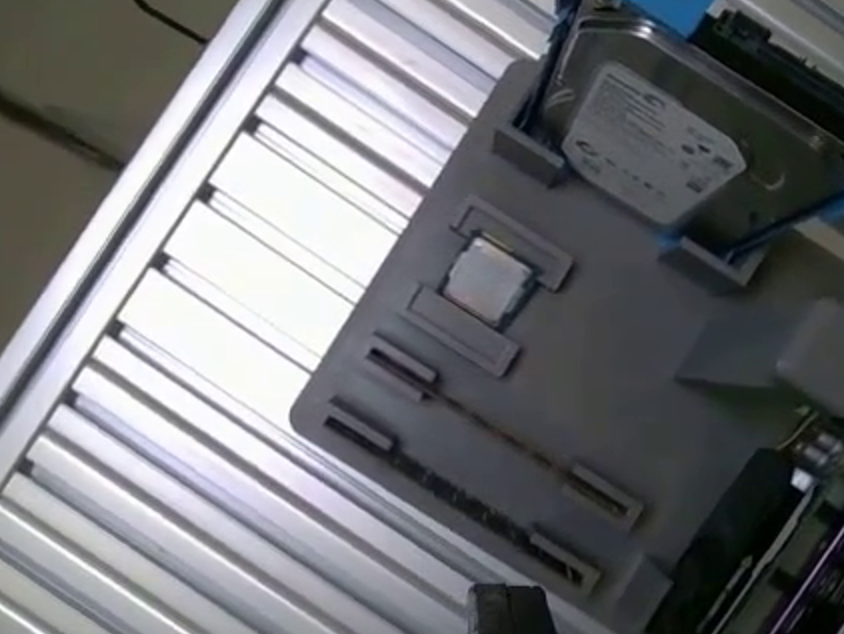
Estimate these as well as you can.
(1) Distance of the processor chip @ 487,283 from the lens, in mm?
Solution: 364 mm
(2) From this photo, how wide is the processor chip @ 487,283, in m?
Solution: 0.036 m
